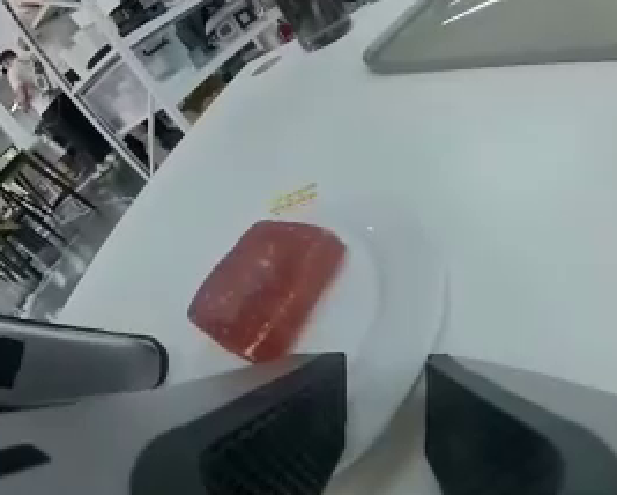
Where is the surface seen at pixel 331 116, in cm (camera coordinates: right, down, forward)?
(1.7, -10.8, 27.9)

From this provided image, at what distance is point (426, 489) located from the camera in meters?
0.098

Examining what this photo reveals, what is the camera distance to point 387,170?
196 millimetres

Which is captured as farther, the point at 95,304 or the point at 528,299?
the point at 95,304

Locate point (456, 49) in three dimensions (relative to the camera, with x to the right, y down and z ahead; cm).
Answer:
(11.4, -15.7, 23.2)

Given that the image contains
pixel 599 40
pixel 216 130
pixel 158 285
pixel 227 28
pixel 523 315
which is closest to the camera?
pixel 523 315

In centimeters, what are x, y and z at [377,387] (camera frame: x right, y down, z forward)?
(2.3, 5.0, 12.0)

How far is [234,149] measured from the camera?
0.354 meters

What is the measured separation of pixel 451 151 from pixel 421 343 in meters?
0.109

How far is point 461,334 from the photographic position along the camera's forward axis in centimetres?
11.9

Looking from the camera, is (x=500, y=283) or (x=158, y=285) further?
(x=158, y=285)

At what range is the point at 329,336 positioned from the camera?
145 millimetres

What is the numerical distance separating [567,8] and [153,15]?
6.600 ft

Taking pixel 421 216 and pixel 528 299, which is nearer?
pixel 528 299

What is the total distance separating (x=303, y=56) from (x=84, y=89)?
1.957m

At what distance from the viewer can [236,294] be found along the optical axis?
0.533 feet

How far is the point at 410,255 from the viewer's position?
0.147 meters

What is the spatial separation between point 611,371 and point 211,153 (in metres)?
0.390

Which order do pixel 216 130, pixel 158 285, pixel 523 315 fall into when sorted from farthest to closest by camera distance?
pixel 216 130, pixel 158 285, pixel 523 315

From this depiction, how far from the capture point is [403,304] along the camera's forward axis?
13.4cm

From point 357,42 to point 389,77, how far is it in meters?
0.149

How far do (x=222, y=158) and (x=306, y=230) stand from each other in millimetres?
225

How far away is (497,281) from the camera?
121 millimetres
